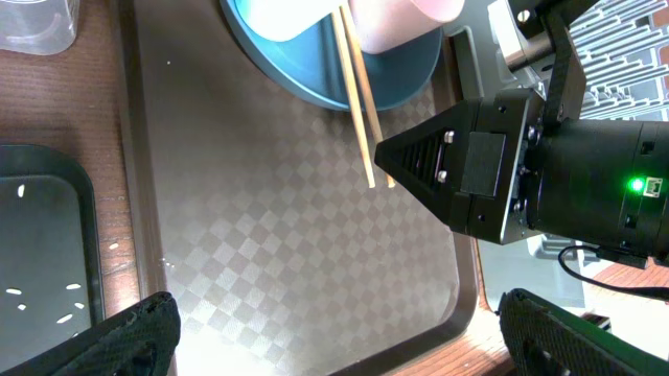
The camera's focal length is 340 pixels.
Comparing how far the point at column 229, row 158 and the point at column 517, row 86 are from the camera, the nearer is the point at column 229, row 158.
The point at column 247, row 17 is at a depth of 23.8 cm.
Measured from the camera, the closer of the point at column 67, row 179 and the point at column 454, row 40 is the point at column 67, row 179.
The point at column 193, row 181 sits 22.9 cm from the camera.
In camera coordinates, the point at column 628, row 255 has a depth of 13.7 cm.
